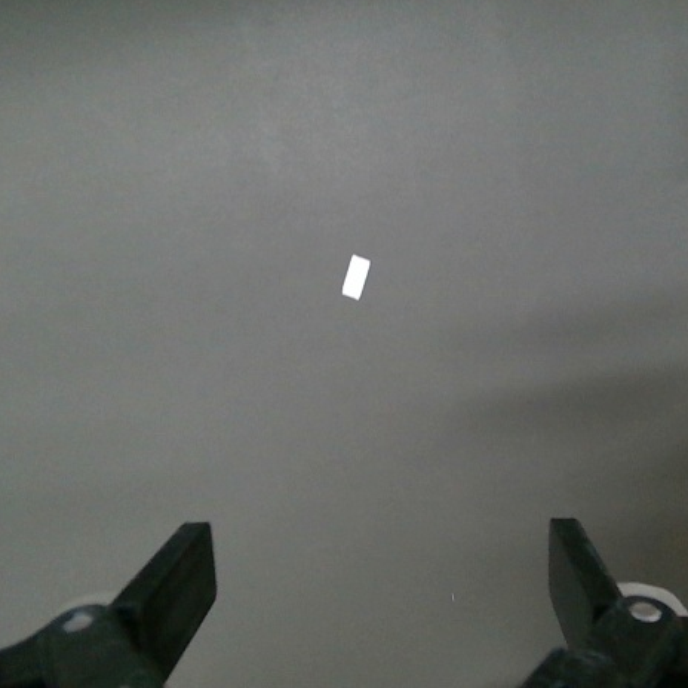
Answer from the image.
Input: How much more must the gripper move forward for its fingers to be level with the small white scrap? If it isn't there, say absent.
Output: 15.1 inches
